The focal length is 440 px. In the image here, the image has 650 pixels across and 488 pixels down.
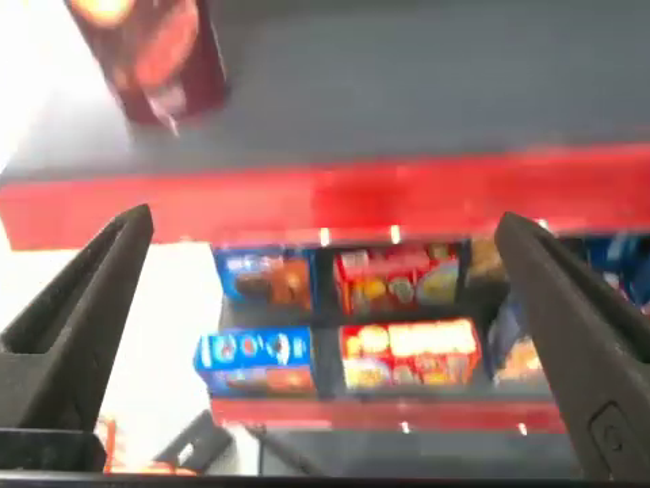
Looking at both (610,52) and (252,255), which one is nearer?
(610,52)

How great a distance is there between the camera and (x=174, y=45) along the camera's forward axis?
0.204 metres

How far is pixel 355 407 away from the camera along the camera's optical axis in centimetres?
54.1

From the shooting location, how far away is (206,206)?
224mm

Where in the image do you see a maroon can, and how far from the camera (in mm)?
(160, 61), 206 mm

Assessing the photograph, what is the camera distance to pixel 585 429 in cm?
9.1

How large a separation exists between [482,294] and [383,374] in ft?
0.619

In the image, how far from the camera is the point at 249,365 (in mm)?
485

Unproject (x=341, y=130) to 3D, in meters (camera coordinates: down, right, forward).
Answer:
(-0.057, 0.008, 0.223)

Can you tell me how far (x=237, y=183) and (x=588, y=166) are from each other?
162 mm

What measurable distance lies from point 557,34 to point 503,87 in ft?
0.195

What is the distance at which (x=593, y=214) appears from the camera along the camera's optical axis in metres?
0.222

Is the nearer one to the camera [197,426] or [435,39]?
[435,39]

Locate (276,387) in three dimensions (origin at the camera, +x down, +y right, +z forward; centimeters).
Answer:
(17.0, -5.7, 52.0)

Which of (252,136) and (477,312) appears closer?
(252,136)

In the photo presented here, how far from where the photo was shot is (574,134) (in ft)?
0.690

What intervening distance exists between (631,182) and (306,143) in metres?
0.150

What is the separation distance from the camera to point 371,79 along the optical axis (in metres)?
0.247
